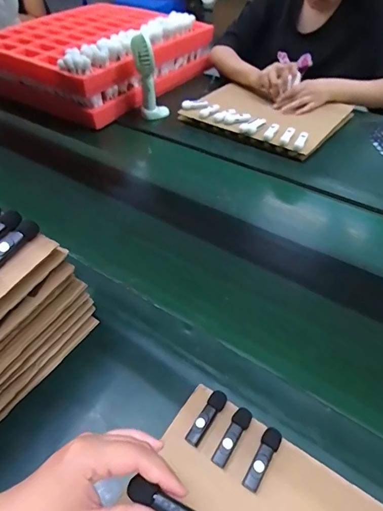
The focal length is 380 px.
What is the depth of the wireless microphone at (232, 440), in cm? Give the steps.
Edges: (247, 409), (217, 466)
Real span across the view ≈ 7.0 cm
Span in pixels = sqrt((247 - 217)^2 + (466 - 409)^2) = 64 px
Distance = focal length * real span / span in pixels = 380 * 7.0 / 64 = 41.6 cm
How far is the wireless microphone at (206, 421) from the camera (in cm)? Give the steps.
Edges: (222, 392), (191, 445)
Real span across the view ≈ 7.0 cm
Span in pixels = sqrt((222 - 191)^2 + (445 - 392)^2) = 61 px
Distance = focal length * real span / span in pixels = 380 * 7.0 / 61 = 43.6 cm
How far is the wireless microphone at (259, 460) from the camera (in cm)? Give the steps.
Edges: (276, 429), (246, 489)
Real span across the view ≈ 7.0 cm
Span in pixels = sqrt((276 - 246)^2 + (489 - 429)^2) = 67 px
Distance = focal length * real span / span in pixels = 380 * 7.0 / 67 = 39.7 cm
